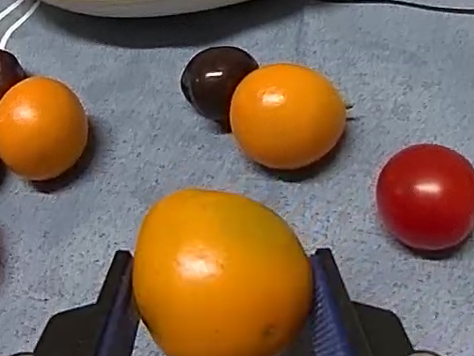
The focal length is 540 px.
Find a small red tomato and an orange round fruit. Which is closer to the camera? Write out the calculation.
Small red tomato: at (431, 187), depth ~ 14.3 cm
Orange round fruit: at (221, 278), depth ~ 9.8 cm
Comparison: 9.8 < 14.3
Answer: orange round fruit
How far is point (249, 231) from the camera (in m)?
0.103
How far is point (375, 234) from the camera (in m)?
0.163
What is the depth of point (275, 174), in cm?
18.6
